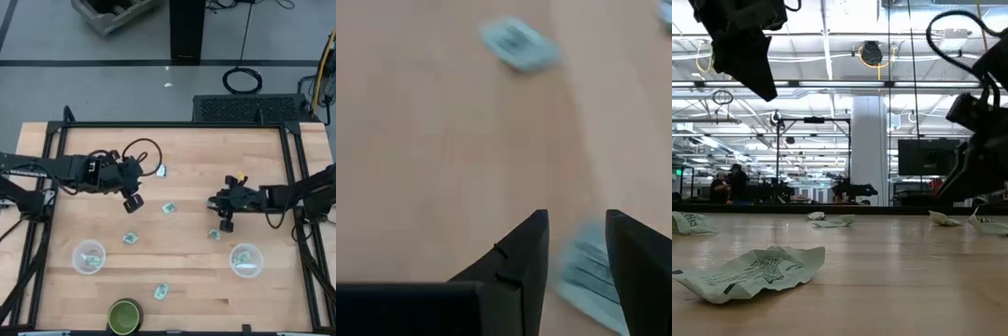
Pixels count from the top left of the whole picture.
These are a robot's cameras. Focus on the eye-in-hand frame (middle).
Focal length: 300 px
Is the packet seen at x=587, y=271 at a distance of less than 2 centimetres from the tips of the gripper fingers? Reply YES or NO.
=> NO
